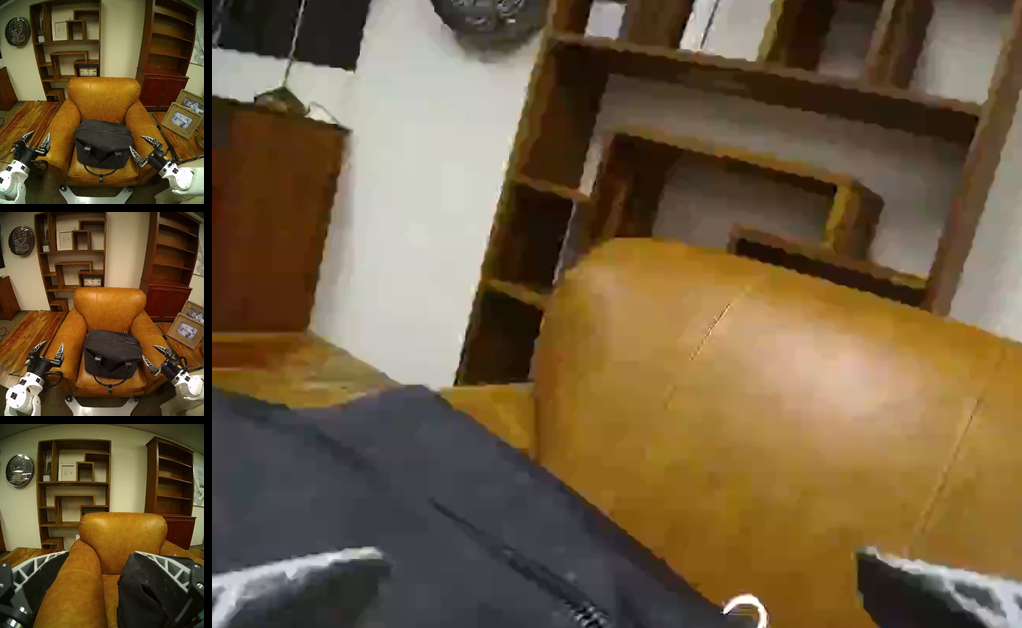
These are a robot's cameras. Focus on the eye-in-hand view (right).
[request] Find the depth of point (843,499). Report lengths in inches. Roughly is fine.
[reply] 27 in from the camera.
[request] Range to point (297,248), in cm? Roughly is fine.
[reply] The depth is 272 cm.
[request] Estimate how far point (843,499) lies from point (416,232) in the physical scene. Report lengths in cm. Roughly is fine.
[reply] It comes to 214 cm.
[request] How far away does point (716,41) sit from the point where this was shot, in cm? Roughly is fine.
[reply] Looks like 195 cm.
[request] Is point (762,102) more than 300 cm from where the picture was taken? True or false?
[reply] False.
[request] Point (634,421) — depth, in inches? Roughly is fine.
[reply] 32 in.
